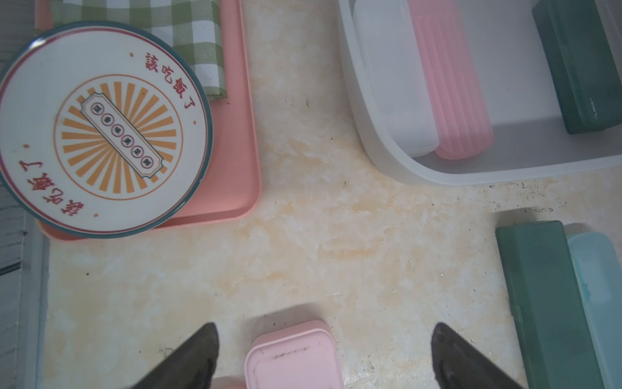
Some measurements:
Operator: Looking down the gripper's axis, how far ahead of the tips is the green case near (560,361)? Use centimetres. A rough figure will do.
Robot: 8
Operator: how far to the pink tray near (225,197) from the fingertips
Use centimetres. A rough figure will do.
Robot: 19
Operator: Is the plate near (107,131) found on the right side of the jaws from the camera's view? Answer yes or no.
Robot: no
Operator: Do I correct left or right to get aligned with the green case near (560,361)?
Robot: right
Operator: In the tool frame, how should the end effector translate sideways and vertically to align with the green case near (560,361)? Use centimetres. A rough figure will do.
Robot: 28 to the right, 17 down
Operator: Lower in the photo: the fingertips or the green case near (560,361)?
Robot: the green case near (560,361)
